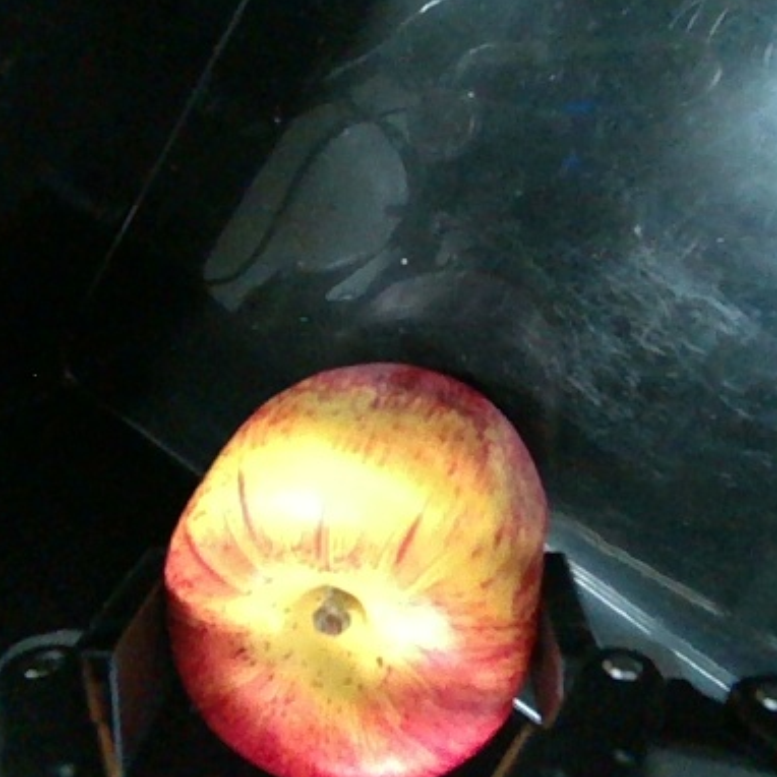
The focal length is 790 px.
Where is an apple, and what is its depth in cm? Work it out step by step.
Position in the image: (352, 572)
Opposite edges: (164, 559), (539, 595)
Apparent size = sqrt((539 - 164)^2 + (595 - 559)^2) = 377 px
Real size ≈ 6.4 cm
Depth = focal length * real size / apparent size = 790 * 6.4 / 377 = 13.4 cm
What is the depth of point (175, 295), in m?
0.192
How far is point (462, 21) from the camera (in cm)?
15.9
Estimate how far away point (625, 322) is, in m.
0.168
